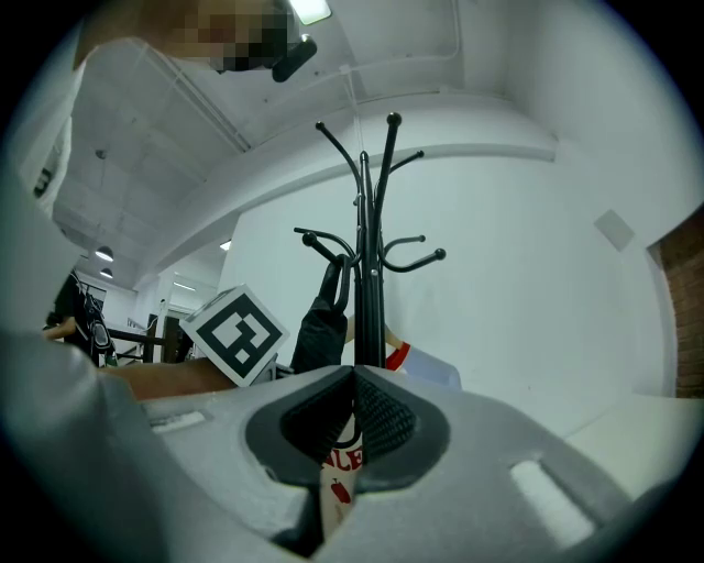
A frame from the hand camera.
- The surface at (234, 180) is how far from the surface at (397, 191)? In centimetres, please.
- 192.3 cm
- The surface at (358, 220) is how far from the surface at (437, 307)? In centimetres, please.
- 42.1 cm
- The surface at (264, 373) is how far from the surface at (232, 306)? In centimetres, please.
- 6.1 cm
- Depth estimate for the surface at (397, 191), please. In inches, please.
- 30.2 in
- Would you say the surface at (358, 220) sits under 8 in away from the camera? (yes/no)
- no
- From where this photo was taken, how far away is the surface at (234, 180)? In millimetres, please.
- 1535 mm
